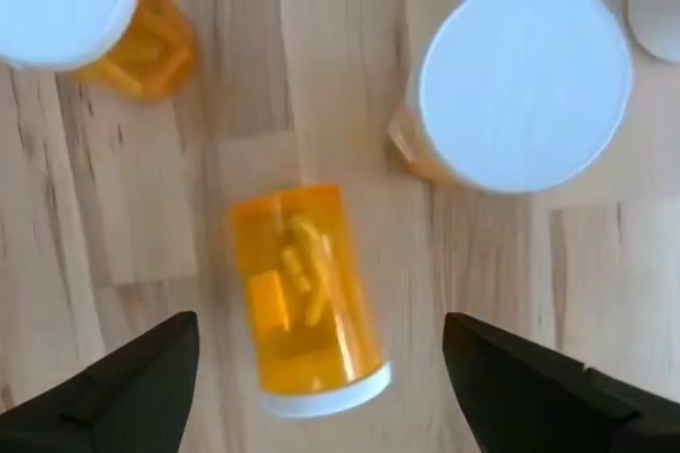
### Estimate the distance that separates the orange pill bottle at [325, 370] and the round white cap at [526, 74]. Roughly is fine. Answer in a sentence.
My estimate is 9 cm.

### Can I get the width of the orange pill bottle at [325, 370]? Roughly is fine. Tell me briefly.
Close to 4 cm.

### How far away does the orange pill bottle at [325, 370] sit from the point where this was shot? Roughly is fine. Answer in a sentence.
The camera is 13 cm from the orange pill bottle at [325, 370].

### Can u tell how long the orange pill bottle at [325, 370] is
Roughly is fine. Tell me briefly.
Approximately 7 cm.

